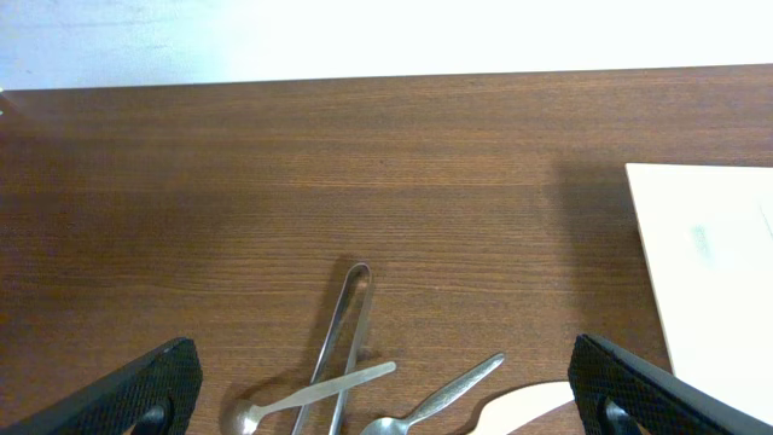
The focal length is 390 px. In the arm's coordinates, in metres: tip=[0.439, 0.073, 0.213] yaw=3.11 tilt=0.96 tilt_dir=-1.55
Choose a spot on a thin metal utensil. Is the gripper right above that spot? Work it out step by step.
Thin metal utensil: pixel (360, 267)
Spot straight below the gripper: (408, 407)
Gap right in the picture ≈ -0.040 m
Gap up in the picture ≈ 0.111 m
Picture right, in the arm's axes = (cos(yaw), sin(yaw)) = (cos(3.11), sin(3.11)) = (-1.000, 0.032)
Picture up, in the arm's axes = (-sin(yaw), cos(yaw)) = (-0.032, -1.000)
Move = gap right · picture right + gap up · picture up = -0.040 · (-1.000, 0.032) + 0.111 · (-0.032, -1.000) = (0.036, -0.112) m
Goal = tip + move = (0.439, 0.073) + (0.036, -0.112) = (0.475, -0.039) m
Length of the move = √(0.036² + (-0.112)²) = 0.118 m
Lined up (within 0.02 m)? 0.118 ≥ 0.02, so no
